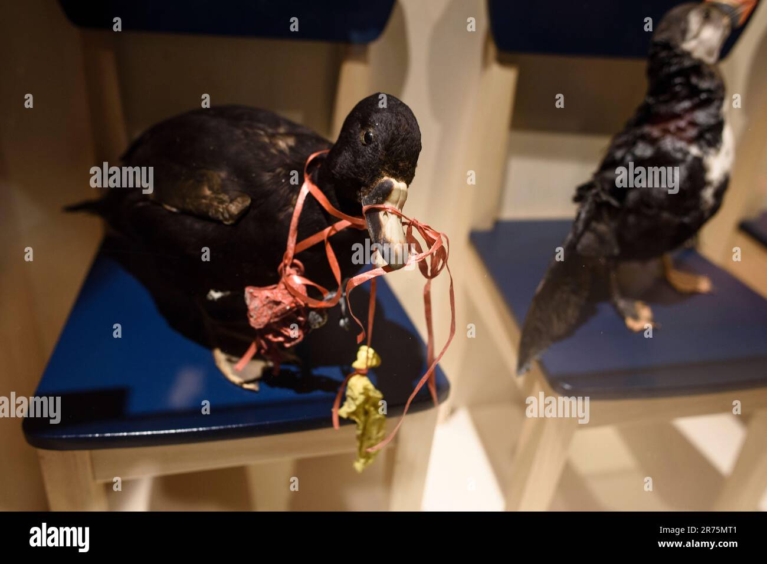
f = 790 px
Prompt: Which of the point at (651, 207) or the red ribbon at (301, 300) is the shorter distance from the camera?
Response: It's the red ribbon at (301, 300).

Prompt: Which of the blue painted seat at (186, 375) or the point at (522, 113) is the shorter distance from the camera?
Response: It's the blue painted seat at (186, 375).

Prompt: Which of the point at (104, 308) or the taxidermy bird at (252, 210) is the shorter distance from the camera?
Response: It's the taxidermy bird at (252, 210).

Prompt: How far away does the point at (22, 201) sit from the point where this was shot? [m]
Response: Somewhere near 0.784 meters.

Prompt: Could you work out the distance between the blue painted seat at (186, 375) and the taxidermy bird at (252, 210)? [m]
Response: Looks like 0.171 meters.

